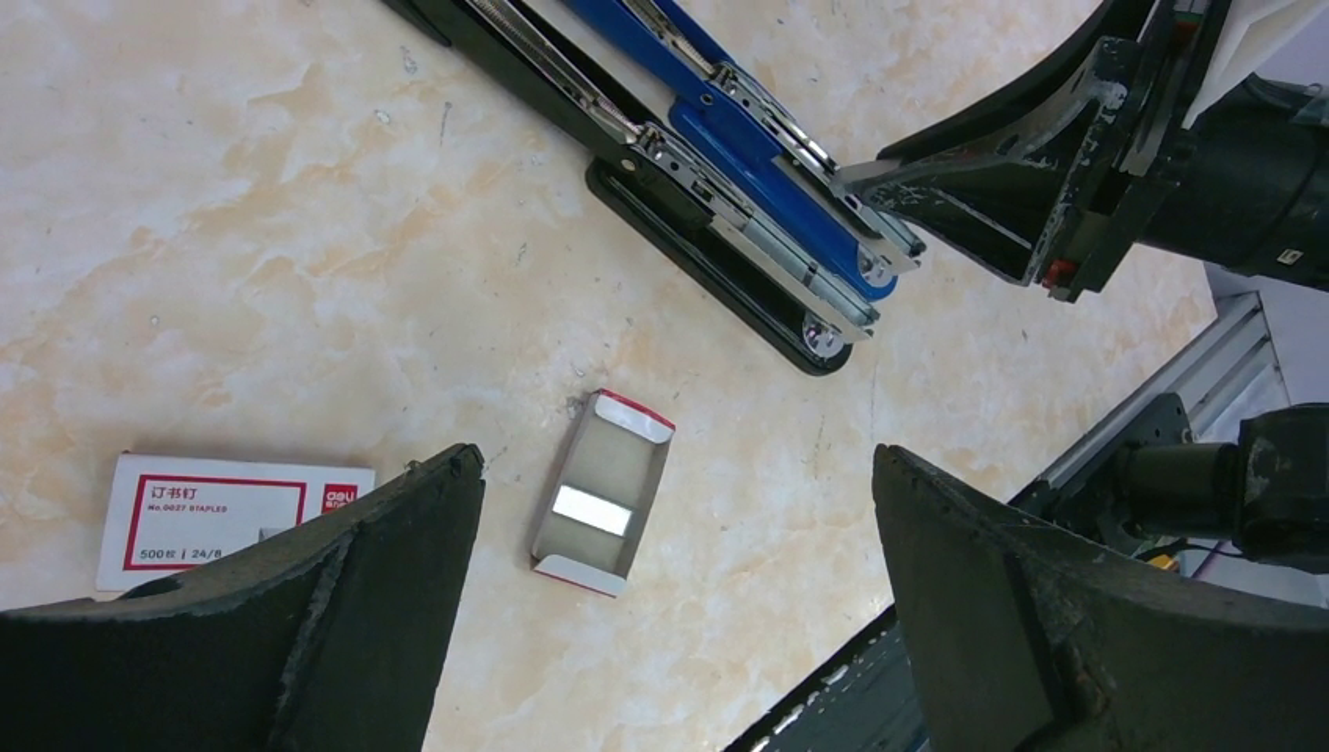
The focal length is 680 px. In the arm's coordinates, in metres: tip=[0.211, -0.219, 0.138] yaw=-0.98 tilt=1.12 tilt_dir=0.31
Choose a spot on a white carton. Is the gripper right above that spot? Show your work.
White carton: pixel (196, 508)
Where the gripper would land: (512, 476)
Offset right in the picture ≈ -0.097 m
Offset up in the picture ≈ -0.011 m
Picture right, in the arm's axes = (cos(yaw), sin(yaw)) = (cos(-0.98), sin(-0.98)) = (0.557, -0.830)
Picture up, in the arm's axes = (-sin(yaw), cos(yaw)) = (0.830, 0.557)
Move = offset right × picture right + offset up × picture up = -0.097 × (0.557, -0.830) + (-0.011) × (0.830, 0.557) = (-0.063, 0.074) m
New position = tip + move = (0.211, -0.219) + (-0.063, 0.074) = (0.148, -0.145) m
Length of the move = √((-0.063)² + 0.074²) = 0.097 m
Lined up (within 0.02 m)? 0.097 ≥ 0.02, so no
